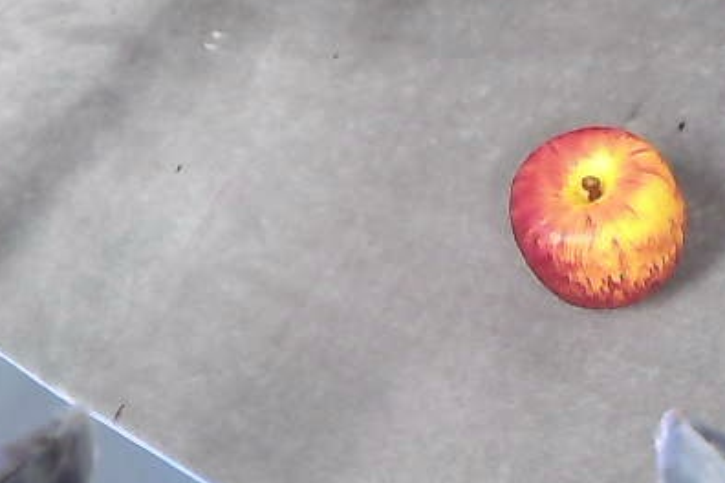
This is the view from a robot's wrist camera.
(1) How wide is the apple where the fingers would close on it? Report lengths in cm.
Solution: 6.7 centimetres
